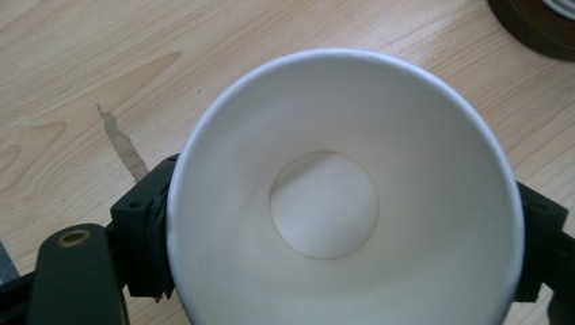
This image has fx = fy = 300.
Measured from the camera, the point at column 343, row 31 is 169mm away.
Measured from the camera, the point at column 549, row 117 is 166mm away.
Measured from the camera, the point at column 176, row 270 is 67mm away.
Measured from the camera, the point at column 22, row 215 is 148mm away.
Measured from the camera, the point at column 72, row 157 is 153mm away.
